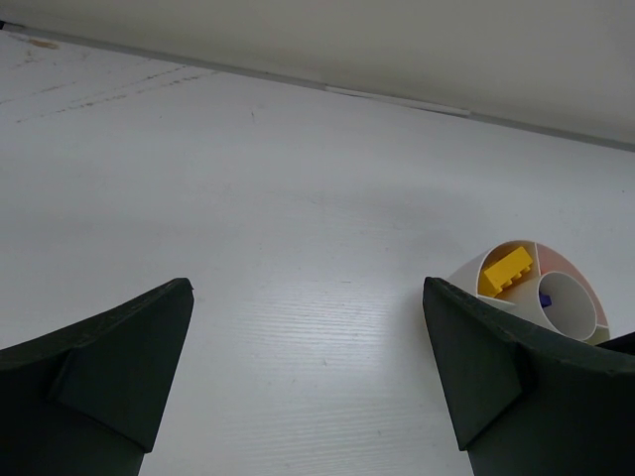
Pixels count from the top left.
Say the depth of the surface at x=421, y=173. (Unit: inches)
20 in
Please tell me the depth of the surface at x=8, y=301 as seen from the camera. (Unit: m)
0.31 m
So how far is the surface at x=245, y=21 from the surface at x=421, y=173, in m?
0.28 m
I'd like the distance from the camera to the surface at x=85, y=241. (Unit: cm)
35 cm
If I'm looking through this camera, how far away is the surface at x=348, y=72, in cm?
52 cm
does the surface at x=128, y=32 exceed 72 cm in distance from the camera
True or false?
false
